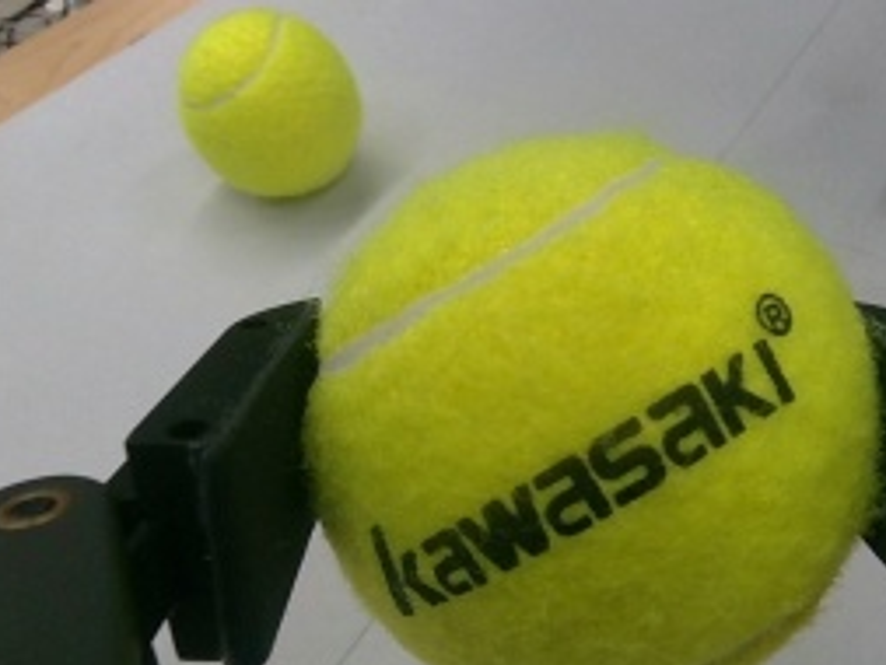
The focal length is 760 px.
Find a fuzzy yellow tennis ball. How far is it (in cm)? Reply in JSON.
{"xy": [593, 411], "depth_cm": 5.7}
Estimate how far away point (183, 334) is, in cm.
26.8
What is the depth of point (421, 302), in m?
0.063
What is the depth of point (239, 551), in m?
0.072
